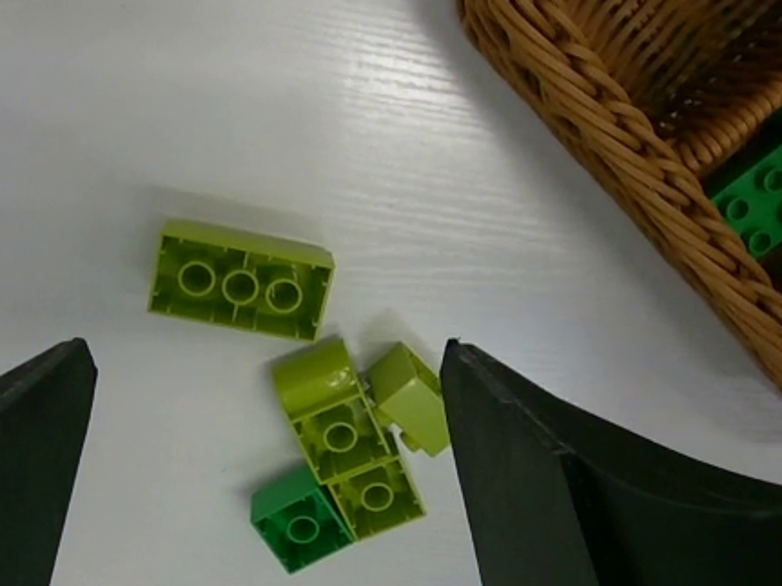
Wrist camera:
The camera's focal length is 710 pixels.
The breadth of the small dark green lego at (296, 517) is about 3.1 centimeters.
